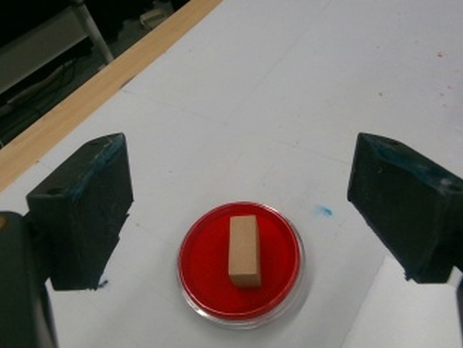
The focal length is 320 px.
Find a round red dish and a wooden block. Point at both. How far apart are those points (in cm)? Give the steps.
Round red dish: pixel (232, 303), depth ≈ 17.8 cm
Wooden block: pixel (243, 234), depth ≈ 17.7 cm
Difference across the image ≈ 4.0 cm
Depth difference = 17.8 − 17.7 = 0.1 cm
Straight-line distance = √(difference across the image² + depth difference²) = √(4.0² + 0.1²) = 4.0 cm
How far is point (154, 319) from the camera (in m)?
0.20
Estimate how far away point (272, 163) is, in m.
0.25
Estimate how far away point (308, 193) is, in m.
0.23
